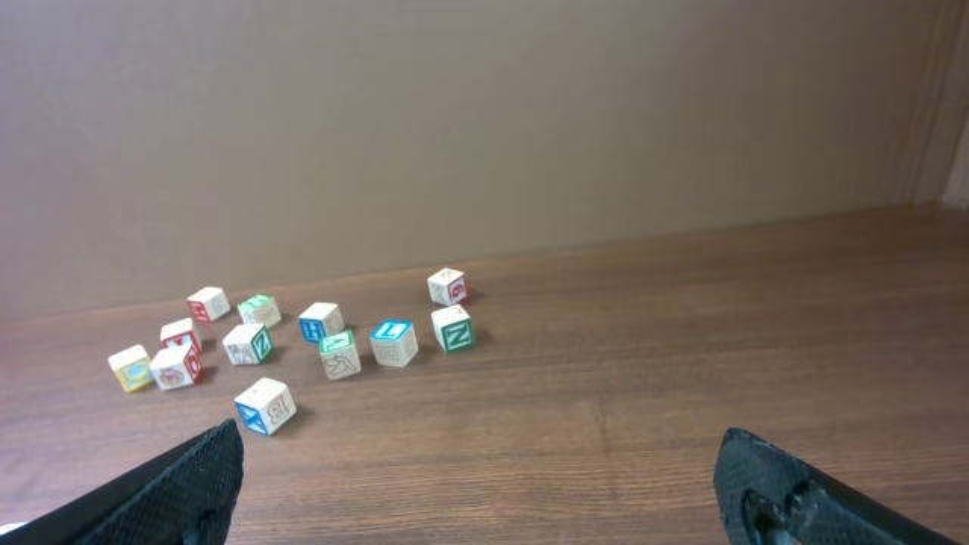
[request] Moving sideways at a steady speed, the green-lettered cube @ (338, 347) would exit the picture quickest by heading which way, right or left?
[reply] left
[request] Which direction, left or right, do you sweep the pale wooden letter cube @ (391, 338) to get it farther from the gripper, as the camera sees it?
[reply] left
[request] From the camera's view, which way would the pale wooden letter cube @ (391, 338) have to be slid to move it away from the gripper, right or left?
[reply] left
